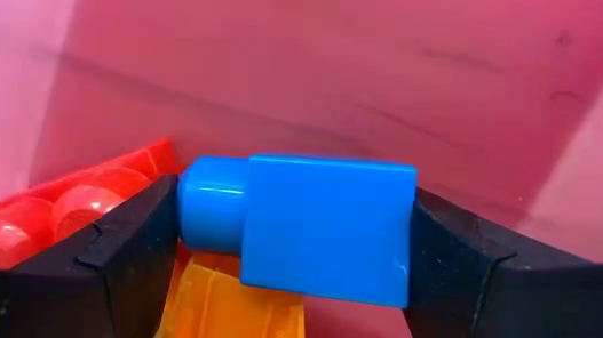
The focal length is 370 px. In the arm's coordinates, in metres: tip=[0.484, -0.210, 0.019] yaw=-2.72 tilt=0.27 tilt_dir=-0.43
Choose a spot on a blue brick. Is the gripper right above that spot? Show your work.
Blue brick: pixel (323, 226)
Where the gripper would land: (283, 195)
Offset right in the picture ≈ 0.011 m
Offset up in the picture ≈ 0.000 m
Picture right, in the arm's axes = (cos(yaw), sin(yaw)) = (cos(-2.72), sin(-2.72)) = (-0.912, -0.409)
Picture up, in the arm's axes = (-sin(yaw), cos(yaw)) = (0.409, -0.912)
Move = offset right × picture right + offset up × picture up = 0.011 × (-0.912, -0.409) + 0.000 × (0.409, -0.912) = (-0.010, -0.004) m
Goal = tip + move = (0.484, -0.210) + (-0.010, -0.004) = (0.474, -0.214) m
Length of the move = √((-0.010)² + (-0.004)²) = 0.011 m
Lined up (within 0.02 m)? 0.011 < 0.02, so yes
